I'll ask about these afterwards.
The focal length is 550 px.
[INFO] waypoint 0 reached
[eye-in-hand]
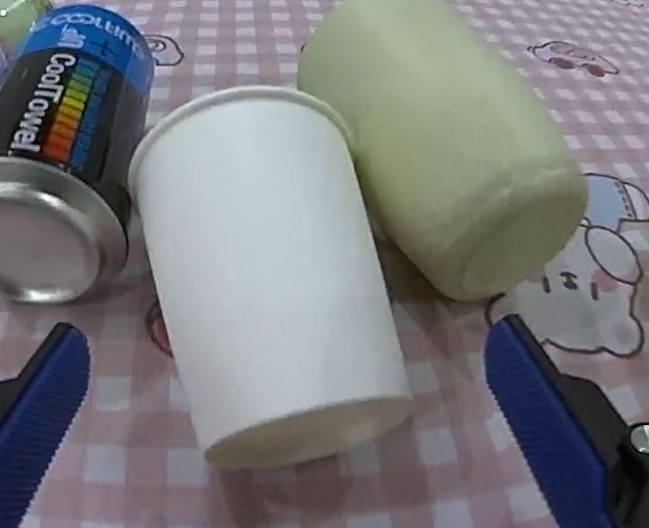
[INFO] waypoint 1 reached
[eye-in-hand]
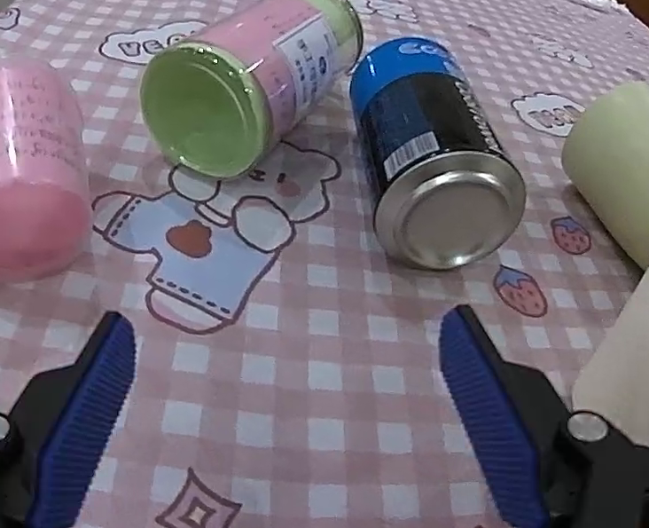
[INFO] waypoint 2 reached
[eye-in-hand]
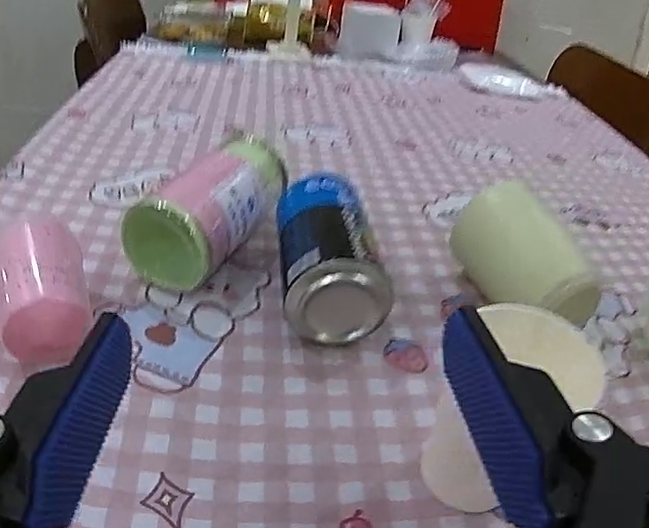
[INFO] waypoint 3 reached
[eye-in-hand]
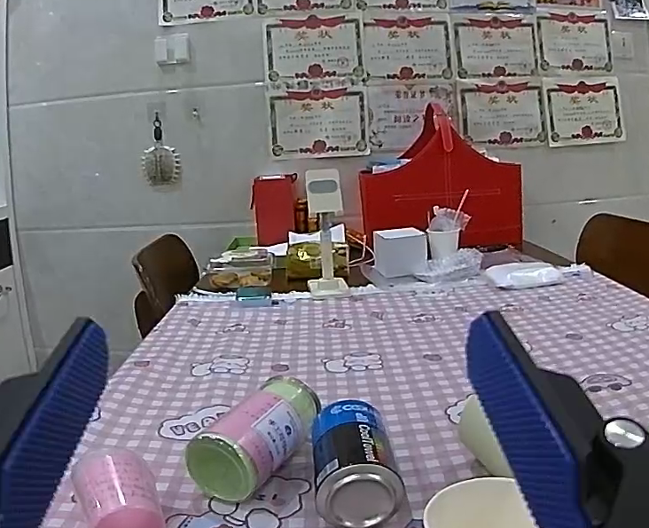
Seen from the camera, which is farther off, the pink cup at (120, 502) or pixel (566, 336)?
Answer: pixel (566, 336)
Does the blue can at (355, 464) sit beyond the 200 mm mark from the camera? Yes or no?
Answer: Yes
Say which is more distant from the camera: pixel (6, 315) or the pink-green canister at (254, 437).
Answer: pixel (6, 315)
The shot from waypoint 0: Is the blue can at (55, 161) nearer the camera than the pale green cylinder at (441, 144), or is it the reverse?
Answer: blue can
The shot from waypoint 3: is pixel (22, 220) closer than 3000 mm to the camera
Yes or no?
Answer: Yes
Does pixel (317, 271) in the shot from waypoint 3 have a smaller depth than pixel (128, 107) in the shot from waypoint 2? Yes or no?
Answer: No
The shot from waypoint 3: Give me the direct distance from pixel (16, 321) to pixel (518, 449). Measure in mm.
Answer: 1762
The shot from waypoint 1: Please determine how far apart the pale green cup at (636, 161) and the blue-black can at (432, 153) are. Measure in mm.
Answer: 133
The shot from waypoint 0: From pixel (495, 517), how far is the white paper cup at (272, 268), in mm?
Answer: 98
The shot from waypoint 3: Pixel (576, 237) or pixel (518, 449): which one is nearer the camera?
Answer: pixel (518, 449)
